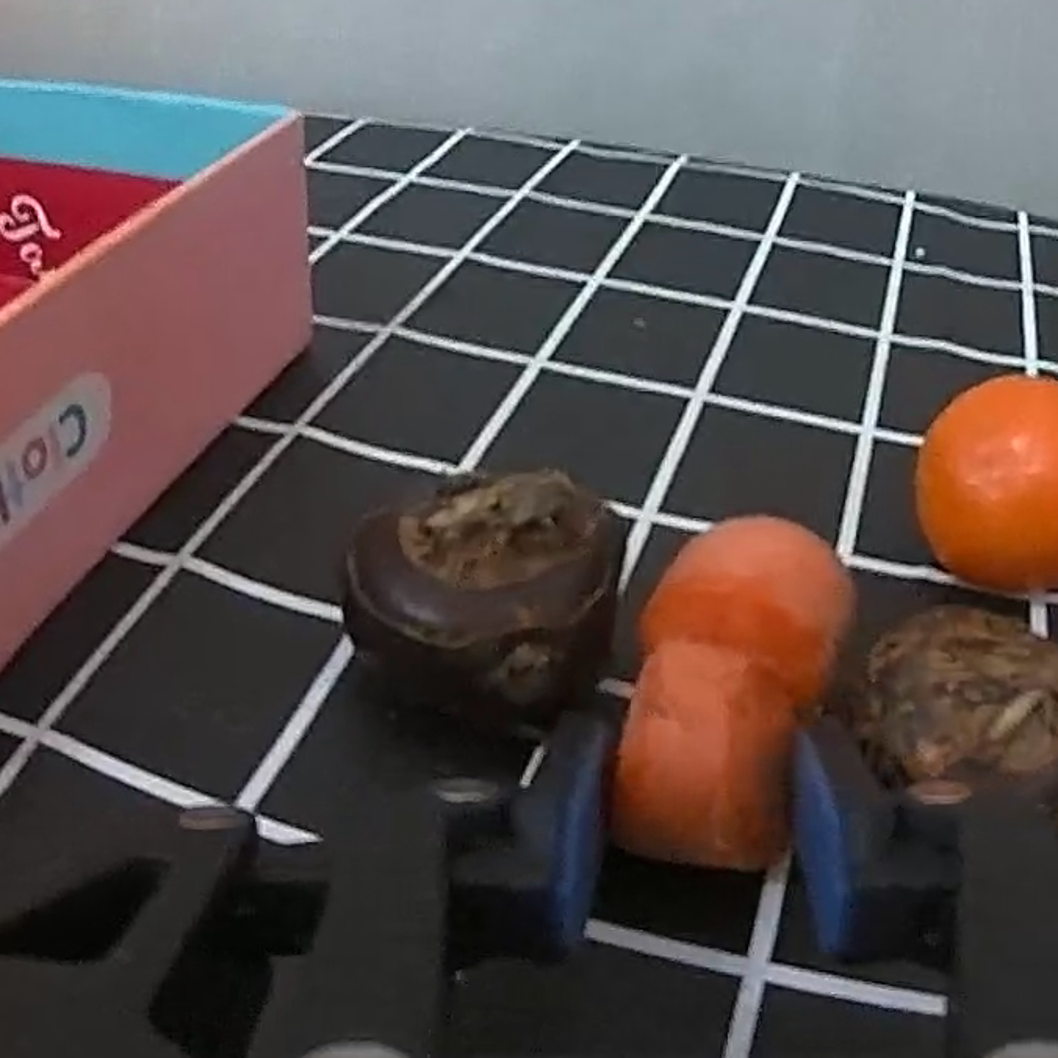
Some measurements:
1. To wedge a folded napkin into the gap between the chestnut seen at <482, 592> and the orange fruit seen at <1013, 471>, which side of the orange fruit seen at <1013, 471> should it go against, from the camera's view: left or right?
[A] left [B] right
[A] left
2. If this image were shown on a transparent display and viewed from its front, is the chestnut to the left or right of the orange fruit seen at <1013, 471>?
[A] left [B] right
[A] left
